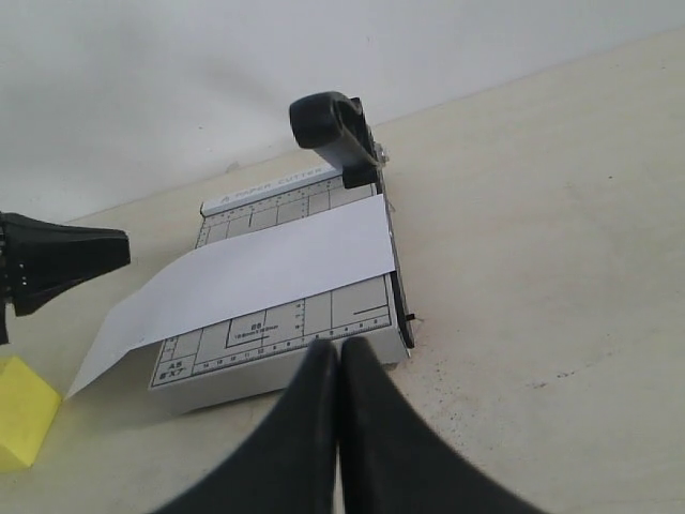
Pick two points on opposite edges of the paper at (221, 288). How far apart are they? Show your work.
Real span ~ 25.3 cm
Edges: (96, 337), (386, 224)
Span in the image = sqrt((386 - 96)**2 + (337 - 224)**2) = 311 px
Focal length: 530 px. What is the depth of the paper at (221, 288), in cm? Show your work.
Distance from the camera = focal length * real span / span in the image = 530 * 25.3 / 311 = 43.1 cm
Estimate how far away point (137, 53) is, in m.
0.565
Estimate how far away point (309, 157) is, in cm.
62.3
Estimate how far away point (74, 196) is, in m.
0.680
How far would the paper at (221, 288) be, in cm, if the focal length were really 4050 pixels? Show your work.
Distance from the camera = focal length * real span / span in the image = 4050 * 25.3 / 311 = 329.5 cm
